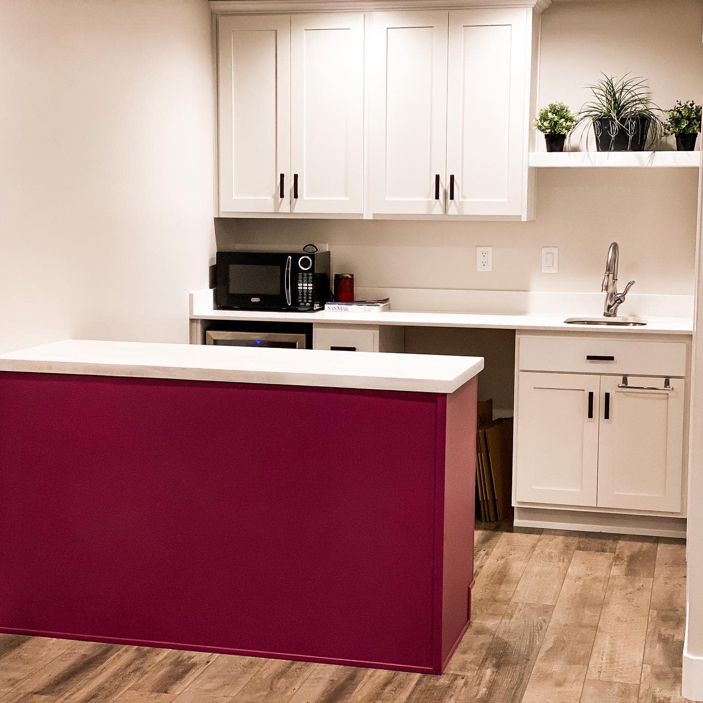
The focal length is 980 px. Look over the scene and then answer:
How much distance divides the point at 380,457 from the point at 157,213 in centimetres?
171

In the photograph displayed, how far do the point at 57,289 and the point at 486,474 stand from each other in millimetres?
1966

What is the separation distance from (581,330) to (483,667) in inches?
64.1

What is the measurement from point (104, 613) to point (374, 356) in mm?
1084

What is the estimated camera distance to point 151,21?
12.2 ft

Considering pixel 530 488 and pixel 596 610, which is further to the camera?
pixel 530 488

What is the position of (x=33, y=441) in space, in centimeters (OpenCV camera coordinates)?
(-92, 26, 283)

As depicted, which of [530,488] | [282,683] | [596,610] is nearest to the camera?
[282,683]

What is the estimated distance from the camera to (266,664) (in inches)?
106

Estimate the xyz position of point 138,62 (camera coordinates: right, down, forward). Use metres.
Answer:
(-0.79, -1.08, 3.64)

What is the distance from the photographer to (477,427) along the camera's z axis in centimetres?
425

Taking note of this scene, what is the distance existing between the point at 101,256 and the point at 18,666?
141cm

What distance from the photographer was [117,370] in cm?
273

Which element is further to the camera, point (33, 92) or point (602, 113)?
point (602, 113)

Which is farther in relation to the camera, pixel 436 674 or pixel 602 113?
pixel 602 113

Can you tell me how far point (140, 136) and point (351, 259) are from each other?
133 centimetres

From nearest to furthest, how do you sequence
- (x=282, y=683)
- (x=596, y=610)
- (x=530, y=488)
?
(x=282, y=683)
(x=596, y=610)
(x=530, y=488)

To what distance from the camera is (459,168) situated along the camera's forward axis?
164 inches

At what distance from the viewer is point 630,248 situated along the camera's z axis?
433 cm

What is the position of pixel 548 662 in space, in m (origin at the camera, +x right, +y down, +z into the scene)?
(0.55, 0.87, 2.73)

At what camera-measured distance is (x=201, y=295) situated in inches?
168

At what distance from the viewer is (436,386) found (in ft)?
8.21

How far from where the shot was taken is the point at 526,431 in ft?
13.2
